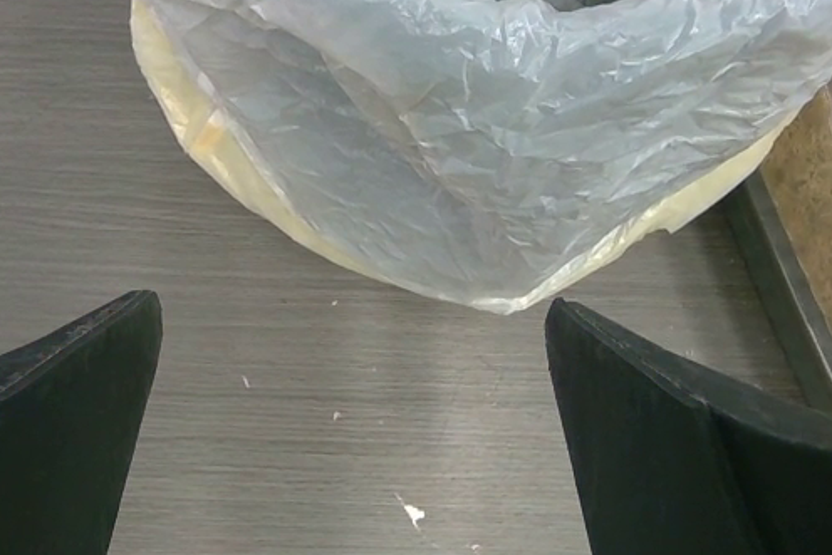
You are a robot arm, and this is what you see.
[request] How big is the gap between the gripper tips and the crinkled white bag located at (440,46)?
[reply] 6.0 centimeters
